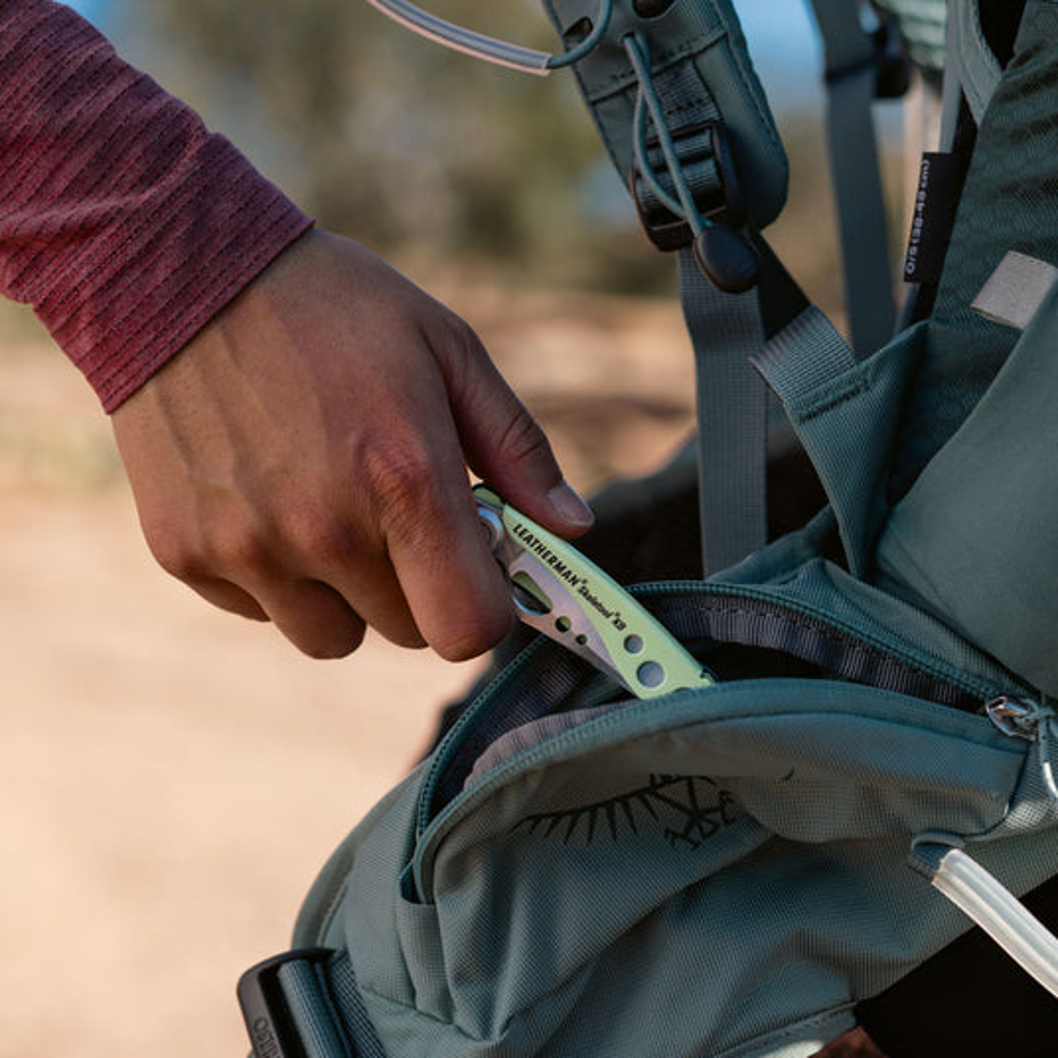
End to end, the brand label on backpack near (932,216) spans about 48 mm.
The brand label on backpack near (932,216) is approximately 15 mm in width.
